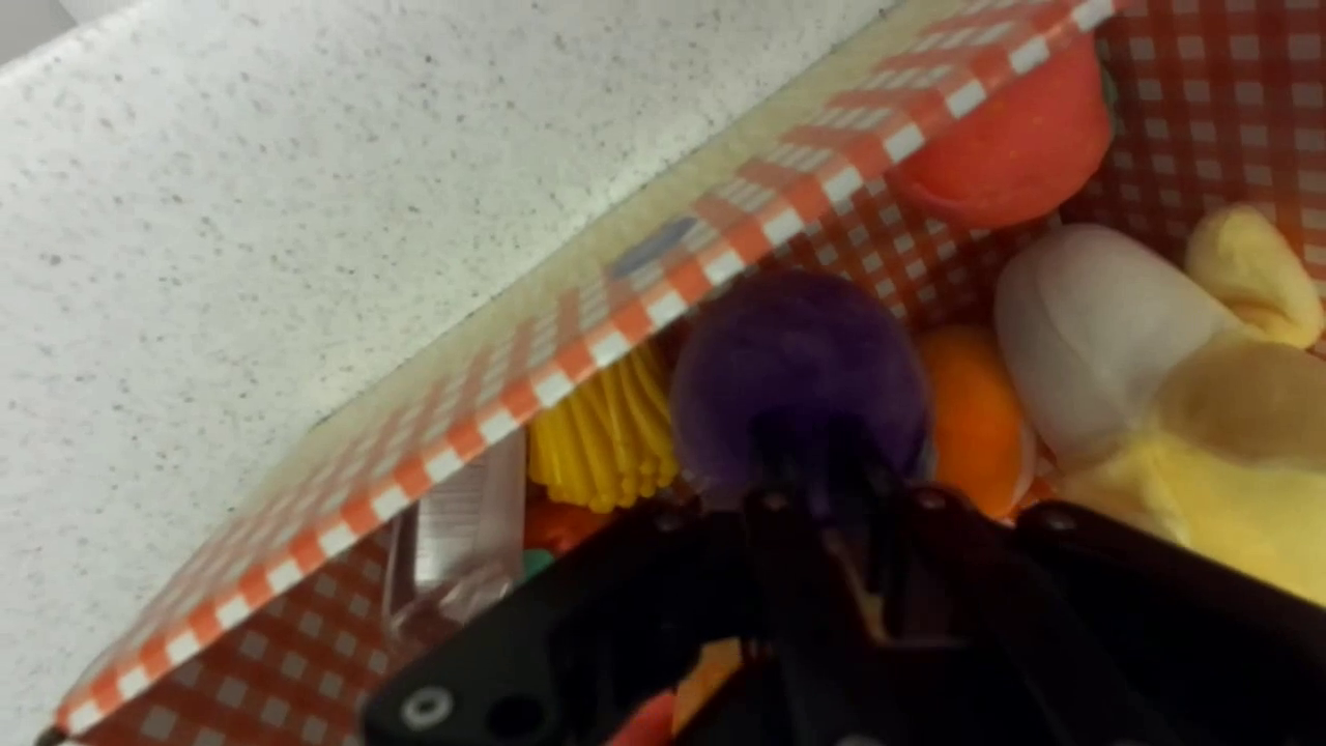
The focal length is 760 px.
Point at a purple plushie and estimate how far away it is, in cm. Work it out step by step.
Position in the image: (799, 348)
Edges: (670, 402), (916, 361)
Apparent size = √((916 - 670)² + (402 - 361)²) = 249 px
True size ≈ 5.8 cm
Depth = focal length × true size / apparent size = 760 × 5.8 / 249 = 17.7 cm
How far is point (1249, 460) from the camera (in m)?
0.173
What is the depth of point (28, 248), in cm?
17.1
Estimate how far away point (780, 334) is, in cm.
16.5
